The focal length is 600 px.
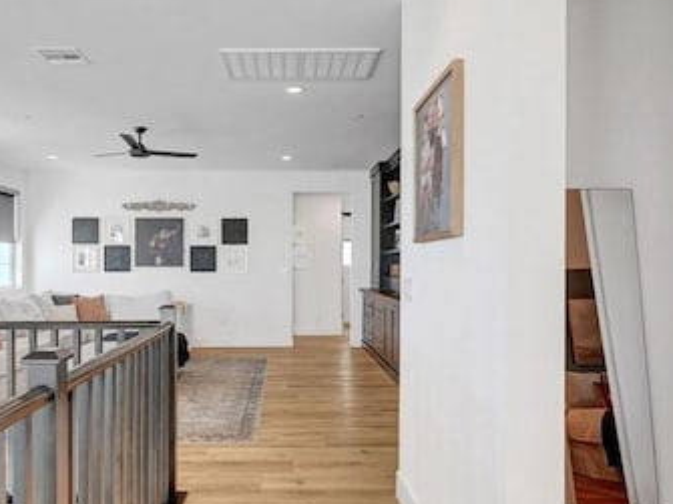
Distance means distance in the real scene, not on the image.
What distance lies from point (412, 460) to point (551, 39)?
6.53 feet

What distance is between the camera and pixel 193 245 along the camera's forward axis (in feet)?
28.7

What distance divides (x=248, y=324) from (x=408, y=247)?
6030 mm

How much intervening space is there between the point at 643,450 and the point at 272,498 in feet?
5.71

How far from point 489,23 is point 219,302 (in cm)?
735

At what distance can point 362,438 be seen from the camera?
13.8ft

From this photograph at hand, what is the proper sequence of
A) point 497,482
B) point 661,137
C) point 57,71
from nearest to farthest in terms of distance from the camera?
point 497,482, point 661,137, point 57,71

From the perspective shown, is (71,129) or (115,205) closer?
(71,129)

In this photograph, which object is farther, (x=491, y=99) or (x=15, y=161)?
(x=15, y=161)

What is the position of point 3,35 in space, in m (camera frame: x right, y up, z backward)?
(-2.01, 1.30, -3.47)

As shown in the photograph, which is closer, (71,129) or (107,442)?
(107,442)

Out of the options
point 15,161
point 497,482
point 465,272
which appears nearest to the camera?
point 497,482

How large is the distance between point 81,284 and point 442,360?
7556 millimetres

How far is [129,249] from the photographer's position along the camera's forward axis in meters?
8.71

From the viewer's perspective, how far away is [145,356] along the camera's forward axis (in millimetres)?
2489

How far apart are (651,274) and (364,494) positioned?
176 centimetres

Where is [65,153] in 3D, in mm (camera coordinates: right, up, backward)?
(-3368, 1212, -7150)

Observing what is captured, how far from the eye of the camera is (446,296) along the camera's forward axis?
235 centimetres

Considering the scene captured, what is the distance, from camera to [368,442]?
4.12 m

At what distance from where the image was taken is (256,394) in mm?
5504

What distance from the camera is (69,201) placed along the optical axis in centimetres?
865

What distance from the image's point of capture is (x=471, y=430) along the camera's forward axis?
6.58ft

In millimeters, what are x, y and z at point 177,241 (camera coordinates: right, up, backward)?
(-2388, 143, -8737)
